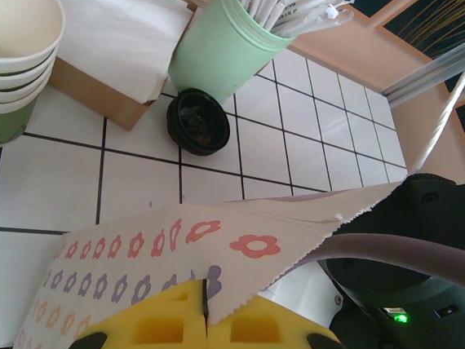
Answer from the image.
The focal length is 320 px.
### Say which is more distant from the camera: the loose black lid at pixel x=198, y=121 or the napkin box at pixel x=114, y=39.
The loose black lid.

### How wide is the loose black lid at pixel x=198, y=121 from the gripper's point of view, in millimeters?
88 mm.

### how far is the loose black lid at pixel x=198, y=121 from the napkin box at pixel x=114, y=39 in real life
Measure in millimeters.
144 mm.

